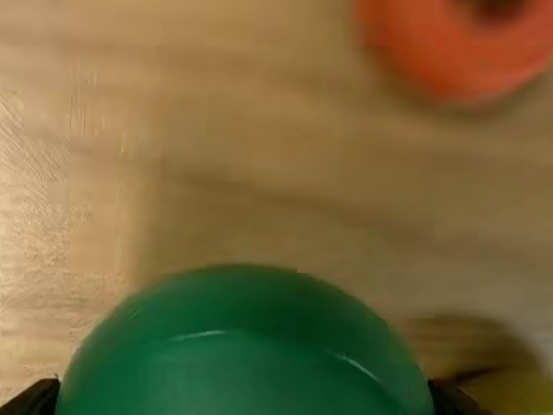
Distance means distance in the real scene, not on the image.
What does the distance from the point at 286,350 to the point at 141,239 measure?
6.0 cm

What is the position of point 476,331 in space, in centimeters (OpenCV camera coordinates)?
(5.1, 3.2, 14.4)

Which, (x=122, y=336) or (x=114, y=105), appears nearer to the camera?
(x=122, y=336)

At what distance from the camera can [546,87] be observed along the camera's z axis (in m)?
0.133

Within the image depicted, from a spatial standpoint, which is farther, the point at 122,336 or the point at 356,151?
the point at 356,151

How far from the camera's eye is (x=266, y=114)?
0.399 feet

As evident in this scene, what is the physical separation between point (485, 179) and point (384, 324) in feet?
0.202

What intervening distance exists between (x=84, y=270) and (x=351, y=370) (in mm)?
71

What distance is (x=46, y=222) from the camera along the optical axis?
4.62 inches

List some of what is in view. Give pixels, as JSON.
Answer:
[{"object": "dk green ring", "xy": [225, 348]}]

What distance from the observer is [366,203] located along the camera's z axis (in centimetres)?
13.1

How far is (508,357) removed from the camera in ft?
0.485

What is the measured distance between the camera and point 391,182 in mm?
131

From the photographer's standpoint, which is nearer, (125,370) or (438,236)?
(125,370)

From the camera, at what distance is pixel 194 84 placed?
0.117 meters

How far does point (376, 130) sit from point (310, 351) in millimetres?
68

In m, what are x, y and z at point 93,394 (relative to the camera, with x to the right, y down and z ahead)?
(-0.026, 0.026, 0.076)

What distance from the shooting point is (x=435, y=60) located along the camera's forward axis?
0.105 m
